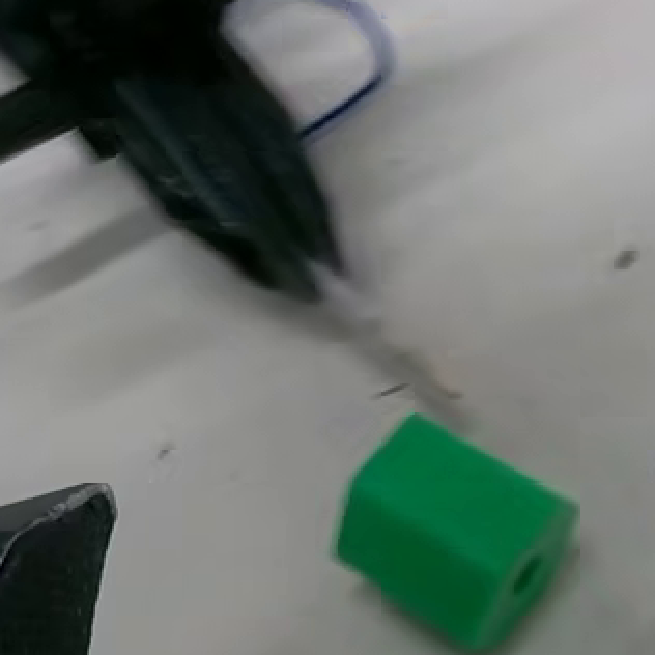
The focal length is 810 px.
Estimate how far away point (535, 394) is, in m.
0.159
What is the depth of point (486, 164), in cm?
20.2
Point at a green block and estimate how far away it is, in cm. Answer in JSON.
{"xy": [461, 537], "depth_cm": 11.9}
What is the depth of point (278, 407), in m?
0.171
